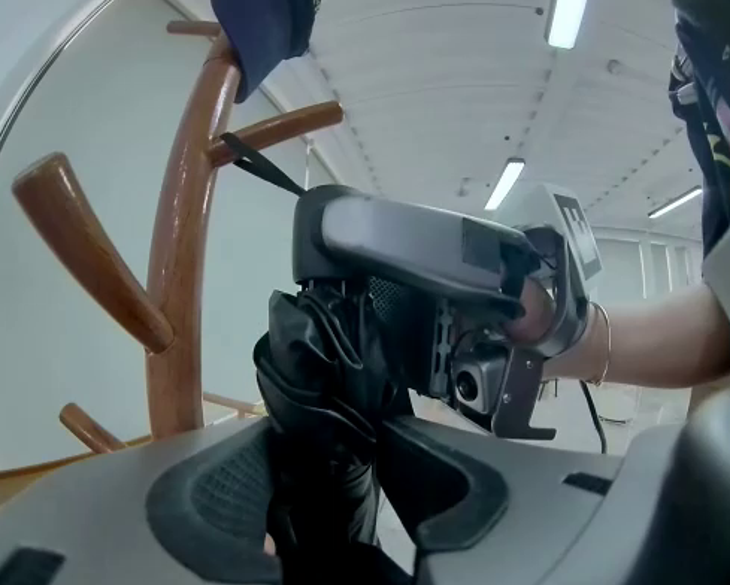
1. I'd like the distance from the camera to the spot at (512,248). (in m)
0.10 meters
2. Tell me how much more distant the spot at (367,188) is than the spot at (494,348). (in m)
3.01 meters
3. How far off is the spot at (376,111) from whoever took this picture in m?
1.93 meters
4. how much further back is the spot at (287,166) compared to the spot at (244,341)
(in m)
0.41 meters
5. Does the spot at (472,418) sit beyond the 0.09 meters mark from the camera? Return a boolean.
true
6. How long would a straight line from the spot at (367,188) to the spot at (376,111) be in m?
1.24 meters
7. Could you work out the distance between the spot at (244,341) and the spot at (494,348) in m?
1.30 meters
